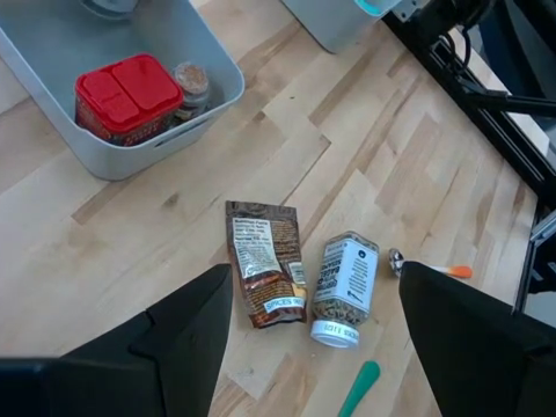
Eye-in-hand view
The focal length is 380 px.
In m, how far is the brown packet from the fingertips along x, y and z, given camera axes x right, y forward, z up? Positive values mean it lies in that axis's positive direction from the fingertips. Answer: -0.032, 0.266, 0.007
What are the components, in m, of the vector that starts at the fingertips and ends at the spice jar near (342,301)? Use camera axes x right, y forward, z up. Answer: 0.043, 0.237, -0.064
